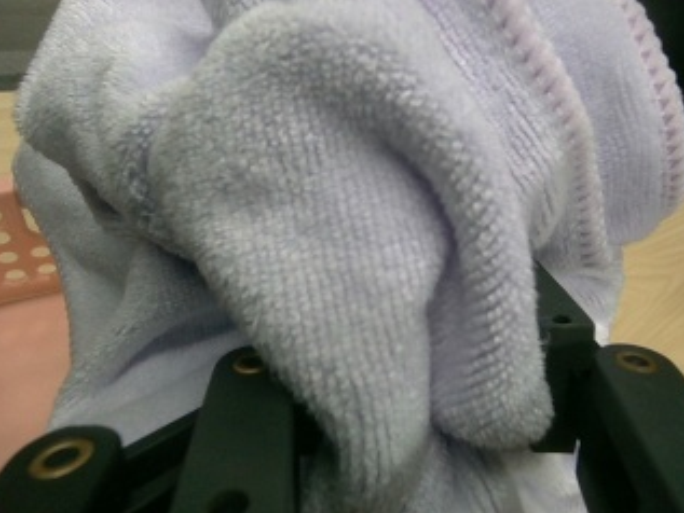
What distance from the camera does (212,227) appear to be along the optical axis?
6.7 cm

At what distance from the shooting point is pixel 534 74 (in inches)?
2.80

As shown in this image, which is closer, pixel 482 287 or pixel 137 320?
pixel 482 287

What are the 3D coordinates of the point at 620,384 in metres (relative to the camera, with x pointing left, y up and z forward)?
(-0.039, -0.018, 0.063)

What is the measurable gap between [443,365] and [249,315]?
0.099 ft

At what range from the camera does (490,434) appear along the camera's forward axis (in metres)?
0.069

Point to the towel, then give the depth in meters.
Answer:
(370, 257), 0.064 meters

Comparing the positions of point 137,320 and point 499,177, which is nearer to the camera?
point 499,177

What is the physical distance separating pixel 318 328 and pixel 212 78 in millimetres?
37

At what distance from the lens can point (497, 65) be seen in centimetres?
7.1

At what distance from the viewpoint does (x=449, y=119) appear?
0.060m

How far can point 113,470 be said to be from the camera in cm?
5.8

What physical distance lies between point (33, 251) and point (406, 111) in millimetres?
281

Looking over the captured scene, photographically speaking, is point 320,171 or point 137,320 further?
point 137,320

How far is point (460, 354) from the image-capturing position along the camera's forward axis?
0.227 ft

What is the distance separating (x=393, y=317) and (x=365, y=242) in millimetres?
11

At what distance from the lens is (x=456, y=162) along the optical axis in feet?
0.200

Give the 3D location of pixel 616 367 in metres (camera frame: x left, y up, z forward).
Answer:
(-0.041, -0.017, 0.067)
